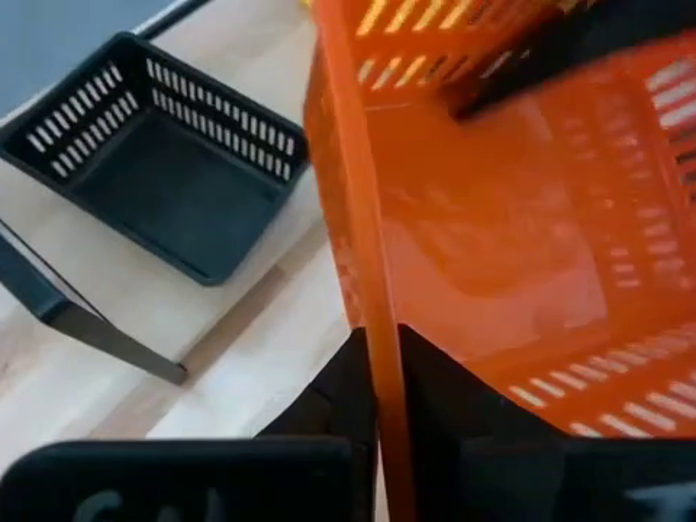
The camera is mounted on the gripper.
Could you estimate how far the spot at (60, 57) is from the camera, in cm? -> Approximately 145.3 cm
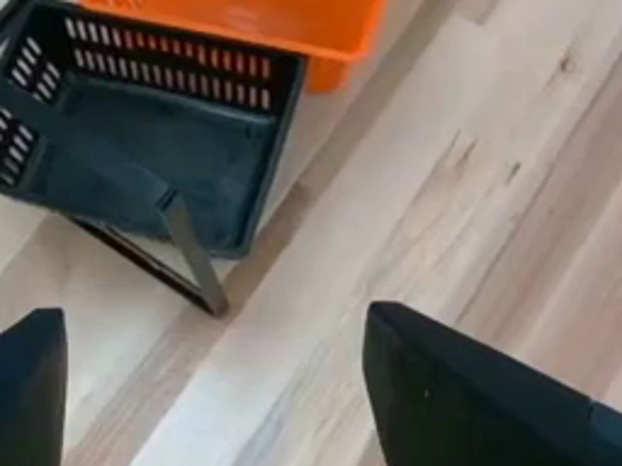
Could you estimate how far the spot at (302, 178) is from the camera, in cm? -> Approximately 47.5 cm
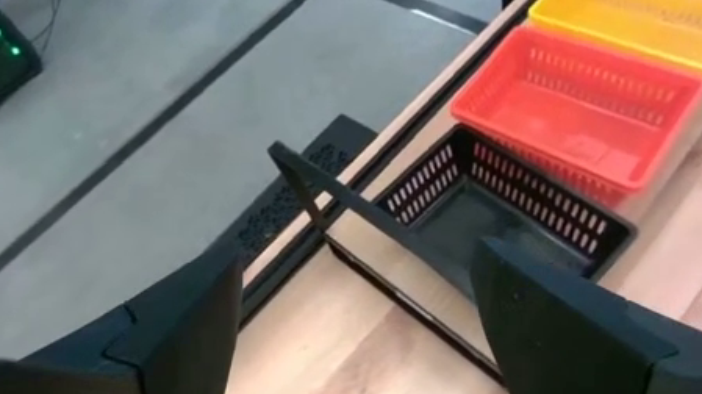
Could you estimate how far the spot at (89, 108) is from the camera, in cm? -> Approximately 207.9 cm
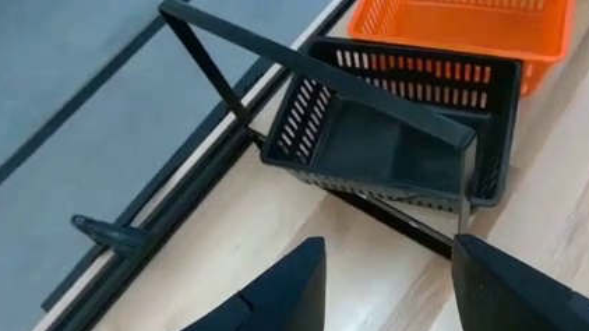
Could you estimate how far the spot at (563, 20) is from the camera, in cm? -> Approximately 30.8 cm
